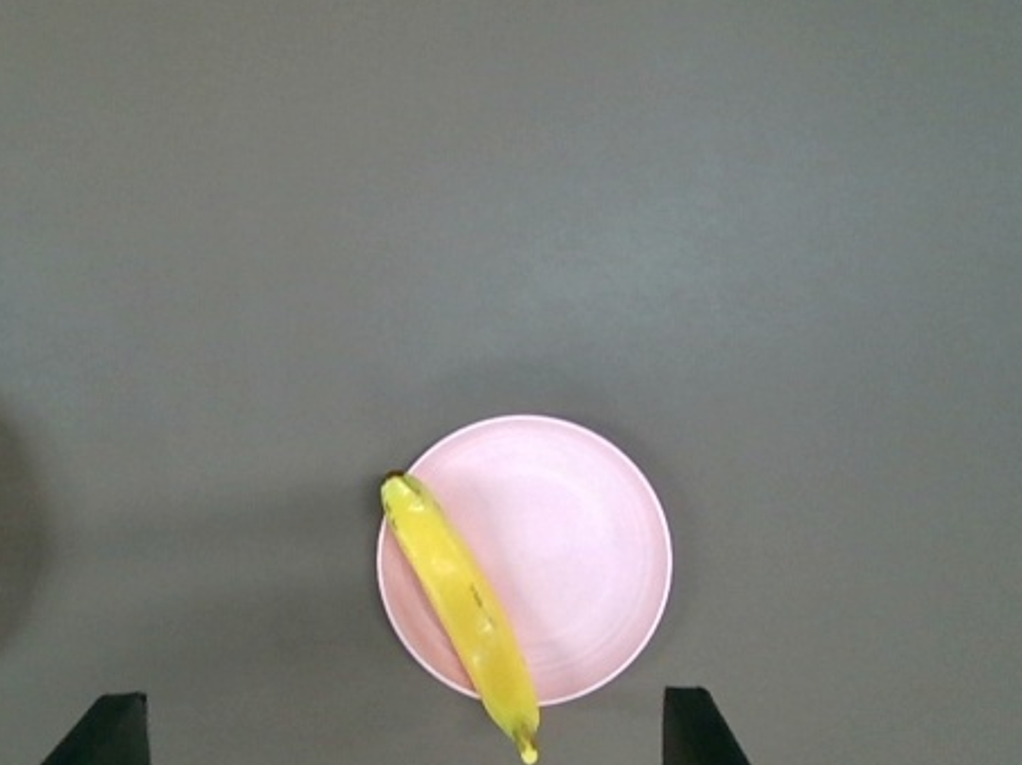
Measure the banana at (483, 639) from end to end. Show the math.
True size ≈ 18.4 cm
Edges: (394, 475), (535, 735)
Size in the image = sqrt((535 - 394)^2 + (735 - 475)^2) = 296 px
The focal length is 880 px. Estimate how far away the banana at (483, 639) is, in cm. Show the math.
Distance = focal length * true size / size in the image = 880 * 18.4 / 296 = 54.7 cm
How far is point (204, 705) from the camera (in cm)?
62.2
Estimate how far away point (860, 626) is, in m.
0.598
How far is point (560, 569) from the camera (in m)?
0.602
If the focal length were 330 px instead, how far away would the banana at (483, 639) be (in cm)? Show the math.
Distance = focal length * true size / size in the image = 330 * 18.4 / 296 = 20.5 cm
